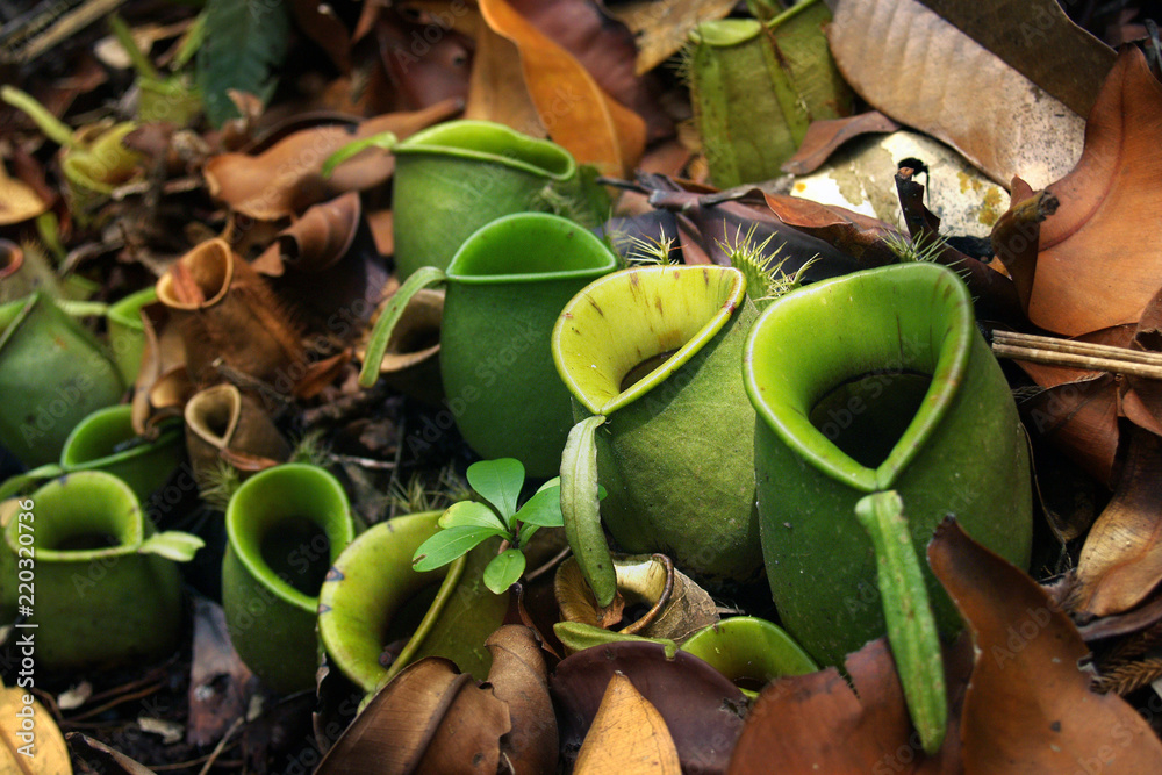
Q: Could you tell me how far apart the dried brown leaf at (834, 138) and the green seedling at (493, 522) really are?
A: Straight line: 12.0 cm.
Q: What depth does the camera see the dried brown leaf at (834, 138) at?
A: I'd say 23.3 cm.
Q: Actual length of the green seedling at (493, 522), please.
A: That's around 3.1 cm.
